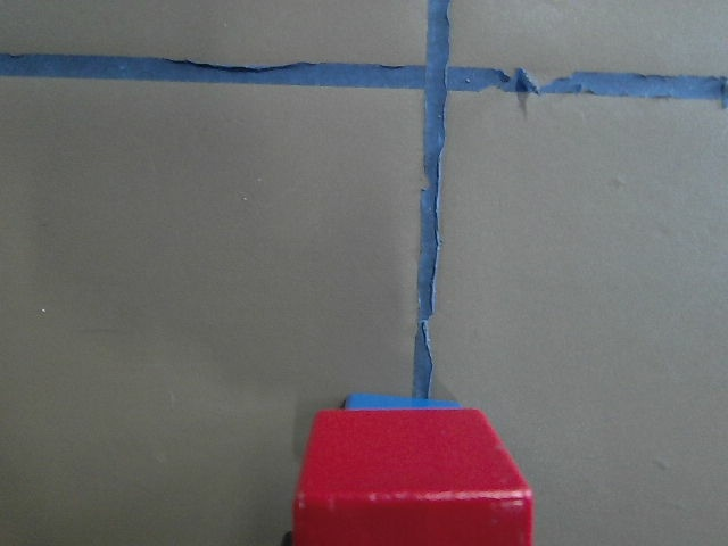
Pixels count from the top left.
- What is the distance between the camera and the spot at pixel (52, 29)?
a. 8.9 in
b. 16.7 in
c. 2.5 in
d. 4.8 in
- a. 8.9 in
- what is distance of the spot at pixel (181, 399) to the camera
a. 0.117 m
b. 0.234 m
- b. 0.234 m
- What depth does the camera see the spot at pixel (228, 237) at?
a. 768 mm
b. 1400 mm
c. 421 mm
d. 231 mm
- d. 231 mm
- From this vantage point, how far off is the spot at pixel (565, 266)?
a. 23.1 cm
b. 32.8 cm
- a. 23.1 cm
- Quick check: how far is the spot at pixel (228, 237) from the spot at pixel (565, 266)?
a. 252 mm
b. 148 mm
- b. 148 mm
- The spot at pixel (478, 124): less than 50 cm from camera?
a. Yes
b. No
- a. Yes
